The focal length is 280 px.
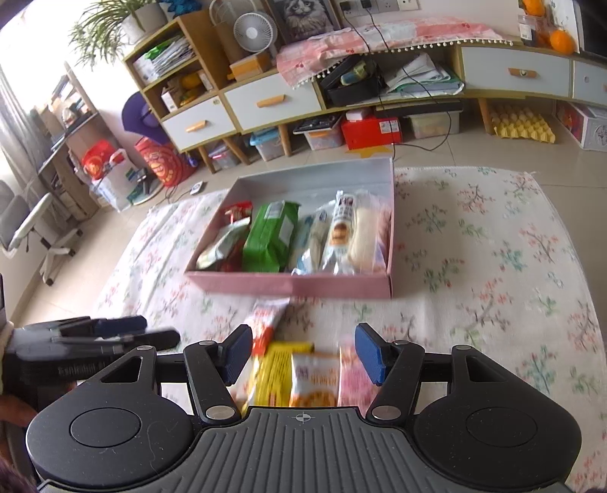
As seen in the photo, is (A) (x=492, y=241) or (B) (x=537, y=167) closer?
(A) (x=492, y=241)

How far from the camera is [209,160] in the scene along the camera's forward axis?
1320 mm

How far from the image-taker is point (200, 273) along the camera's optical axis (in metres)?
0.32

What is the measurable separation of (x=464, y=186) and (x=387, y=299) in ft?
0.66

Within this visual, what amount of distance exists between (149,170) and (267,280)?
1654mm

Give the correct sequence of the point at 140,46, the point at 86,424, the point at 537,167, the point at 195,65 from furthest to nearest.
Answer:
the point at 195,65
the point at 140,46
the point at 537,167
the point at 86,424

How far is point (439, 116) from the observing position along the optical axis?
0.87 meters

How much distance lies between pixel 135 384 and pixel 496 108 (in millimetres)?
1349

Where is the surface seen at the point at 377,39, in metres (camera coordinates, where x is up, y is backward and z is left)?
(0.734, -0.700, -0.241)

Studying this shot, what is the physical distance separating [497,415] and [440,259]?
0.841 feet

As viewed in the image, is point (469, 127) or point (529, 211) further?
point (469, 127)

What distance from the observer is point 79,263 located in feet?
4.84

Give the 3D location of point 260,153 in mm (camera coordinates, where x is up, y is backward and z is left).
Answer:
(494, -1216, 202)

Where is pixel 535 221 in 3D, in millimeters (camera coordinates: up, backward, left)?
(49, -257, -281)

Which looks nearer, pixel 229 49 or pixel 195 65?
pixel 229 49

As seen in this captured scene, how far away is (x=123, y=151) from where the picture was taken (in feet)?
4.68

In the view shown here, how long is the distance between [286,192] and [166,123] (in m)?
1.07

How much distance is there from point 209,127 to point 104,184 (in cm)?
92.3

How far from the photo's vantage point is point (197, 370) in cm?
7.3

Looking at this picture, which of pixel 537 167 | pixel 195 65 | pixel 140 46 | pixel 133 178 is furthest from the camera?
pixel 133 178

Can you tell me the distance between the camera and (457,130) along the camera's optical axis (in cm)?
89.4

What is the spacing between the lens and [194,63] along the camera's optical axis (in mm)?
1003

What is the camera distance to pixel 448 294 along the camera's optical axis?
25.3 centimetres
